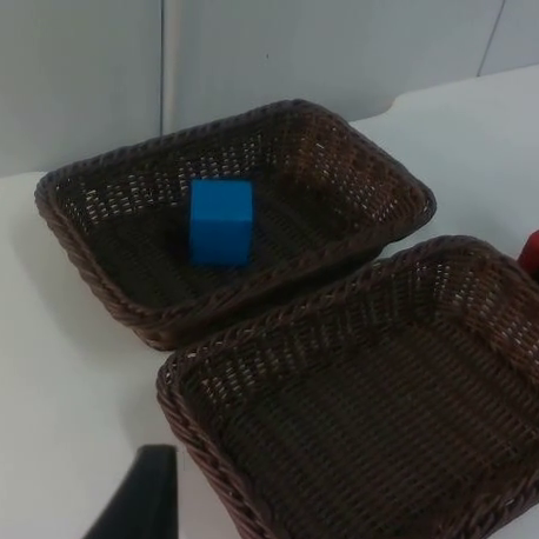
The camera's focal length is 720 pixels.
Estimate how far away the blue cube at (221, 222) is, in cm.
58.4
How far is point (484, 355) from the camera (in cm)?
54.9
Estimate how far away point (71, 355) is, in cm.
54.8
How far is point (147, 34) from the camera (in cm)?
64.3
